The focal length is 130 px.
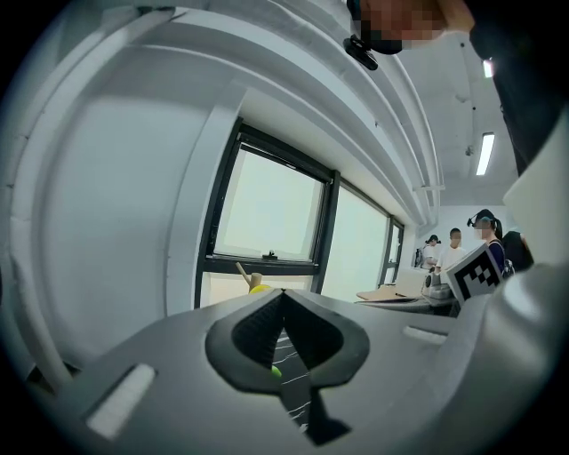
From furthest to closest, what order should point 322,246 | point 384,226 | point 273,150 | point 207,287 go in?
point 384,226 > point 322,246 > point 273,150 > point 207,287

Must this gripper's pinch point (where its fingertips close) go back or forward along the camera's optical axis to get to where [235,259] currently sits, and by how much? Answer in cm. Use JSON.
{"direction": "forward", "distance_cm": 67.1}

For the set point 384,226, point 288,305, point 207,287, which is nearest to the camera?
point 288,305

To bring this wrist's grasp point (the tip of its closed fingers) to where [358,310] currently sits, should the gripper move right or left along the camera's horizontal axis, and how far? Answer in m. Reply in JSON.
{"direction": "right", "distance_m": 0.039}

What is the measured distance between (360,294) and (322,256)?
494 mm

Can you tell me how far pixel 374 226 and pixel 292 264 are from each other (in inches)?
59.31

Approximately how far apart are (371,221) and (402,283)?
3.094 feet

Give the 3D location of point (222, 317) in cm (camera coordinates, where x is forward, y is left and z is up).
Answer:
(6.3, 3.5, -5.3)

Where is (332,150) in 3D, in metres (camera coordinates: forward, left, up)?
(0.881, -0.357, 0.542)

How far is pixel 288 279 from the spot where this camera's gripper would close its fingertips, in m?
0.996

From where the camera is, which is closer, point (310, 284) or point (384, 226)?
point (310, 284)

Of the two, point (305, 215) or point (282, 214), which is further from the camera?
point (305, 215)

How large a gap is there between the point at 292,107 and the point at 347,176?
2.870ft

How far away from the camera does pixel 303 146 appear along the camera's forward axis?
917 mm

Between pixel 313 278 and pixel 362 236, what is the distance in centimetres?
92.4

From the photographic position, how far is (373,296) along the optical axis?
966 millimetres

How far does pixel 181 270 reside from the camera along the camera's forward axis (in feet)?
1.261

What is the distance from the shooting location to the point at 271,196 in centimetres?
95.2

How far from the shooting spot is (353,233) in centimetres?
145.4

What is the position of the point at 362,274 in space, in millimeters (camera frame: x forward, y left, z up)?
(1637, -1075, -689)

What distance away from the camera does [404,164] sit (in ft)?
3.305

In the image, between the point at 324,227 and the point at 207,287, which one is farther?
the point at 324,227

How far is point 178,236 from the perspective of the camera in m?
0.379

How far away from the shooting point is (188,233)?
15.63 inches

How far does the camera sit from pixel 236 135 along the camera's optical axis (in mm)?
698

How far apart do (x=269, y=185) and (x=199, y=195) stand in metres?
0.590

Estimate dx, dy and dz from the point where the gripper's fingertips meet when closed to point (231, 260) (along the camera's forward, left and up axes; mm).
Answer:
(649, 324, -166)
